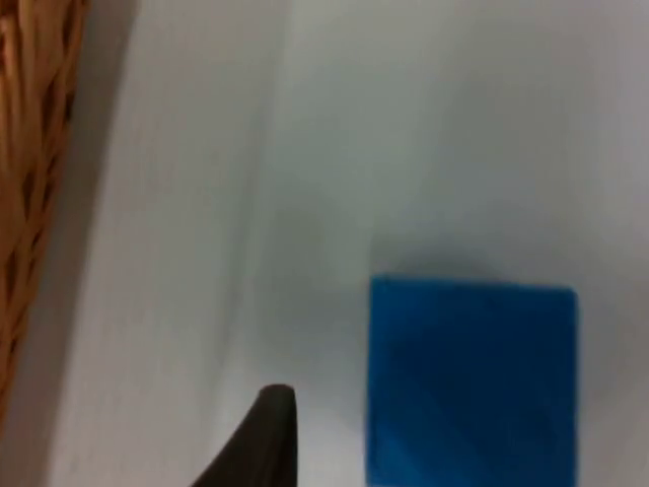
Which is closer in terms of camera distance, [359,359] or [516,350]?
[516,350]

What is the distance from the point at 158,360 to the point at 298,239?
61 mm

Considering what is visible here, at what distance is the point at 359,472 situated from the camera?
197mm

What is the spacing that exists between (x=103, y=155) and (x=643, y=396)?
19.2cm

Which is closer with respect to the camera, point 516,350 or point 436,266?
point 516,350

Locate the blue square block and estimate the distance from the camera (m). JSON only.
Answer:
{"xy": [471, 379], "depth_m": 0.146}

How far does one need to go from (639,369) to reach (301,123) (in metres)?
0.134

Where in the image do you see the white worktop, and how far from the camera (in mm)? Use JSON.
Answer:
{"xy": [406, 132], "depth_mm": 206}

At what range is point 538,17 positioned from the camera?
0.207m

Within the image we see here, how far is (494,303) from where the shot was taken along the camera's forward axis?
0.486 ft

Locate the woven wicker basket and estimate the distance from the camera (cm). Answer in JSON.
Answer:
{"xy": [30, 182], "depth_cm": 17.5}

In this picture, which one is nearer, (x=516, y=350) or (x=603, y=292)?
(x=516, y=350)

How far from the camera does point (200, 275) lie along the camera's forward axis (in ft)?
0.676

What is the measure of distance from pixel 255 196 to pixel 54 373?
8.8 centimetres

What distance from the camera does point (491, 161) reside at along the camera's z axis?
0.668ft

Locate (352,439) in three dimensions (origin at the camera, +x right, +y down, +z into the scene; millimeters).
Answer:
(9, 57, 198)

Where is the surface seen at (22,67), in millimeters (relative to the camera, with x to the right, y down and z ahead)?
(-74, -48, 155)

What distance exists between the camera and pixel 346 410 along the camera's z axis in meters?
0.199

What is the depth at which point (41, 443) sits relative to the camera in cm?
20.4

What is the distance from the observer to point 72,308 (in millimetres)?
208
